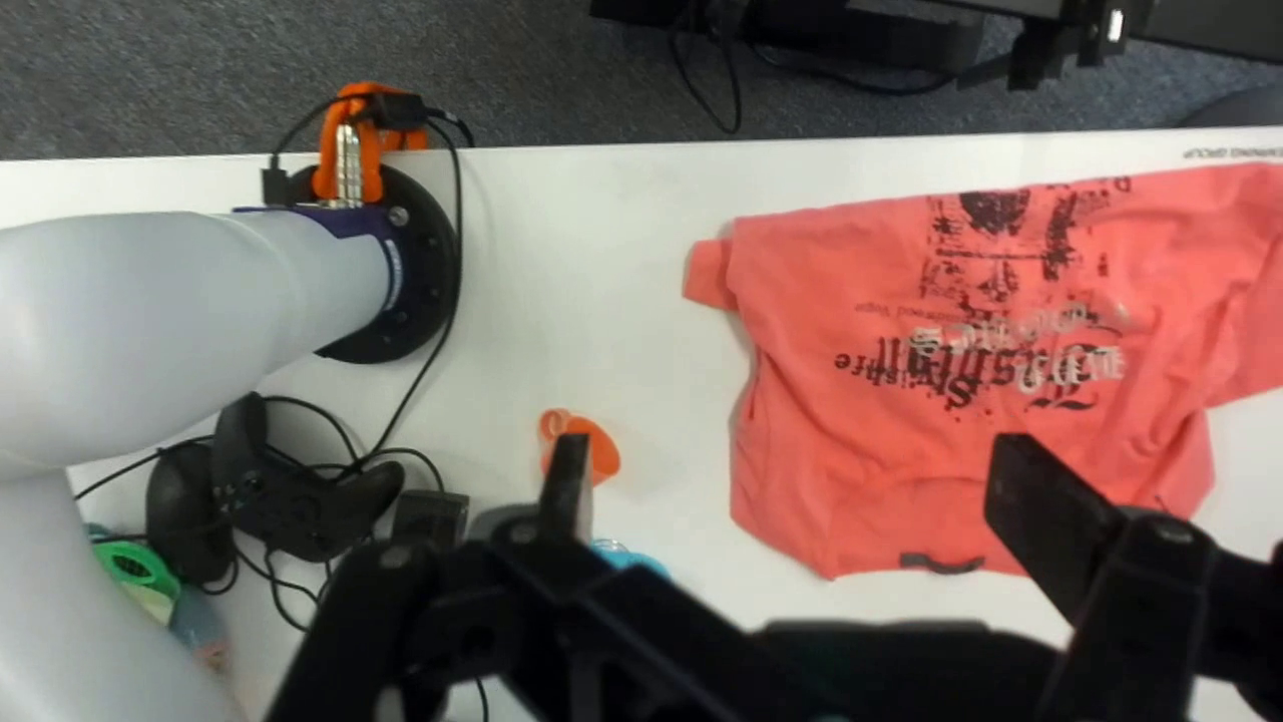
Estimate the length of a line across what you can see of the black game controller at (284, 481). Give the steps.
Actual size ~ 13.6 cm
Edge pixels: (211, 445), (372, 525)
Size in the image = sqrt((372 - 211)**2 + (525 - 445)**2) = 180 px
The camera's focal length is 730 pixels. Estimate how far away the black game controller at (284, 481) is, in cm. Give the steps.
Distance = focal length * actual size / size in the image = 730 * 13.6 / 180 = 55.2 cm
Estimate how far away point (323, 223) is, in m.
0.473
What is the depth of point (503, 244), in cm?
57.7
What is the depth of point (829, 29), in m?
1.156
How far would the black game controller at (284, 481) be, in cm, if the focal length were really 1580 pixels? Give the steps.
Distance = focal length * actual size / size in the image = 1580 * 13.6 / 180 = 119.4 cm
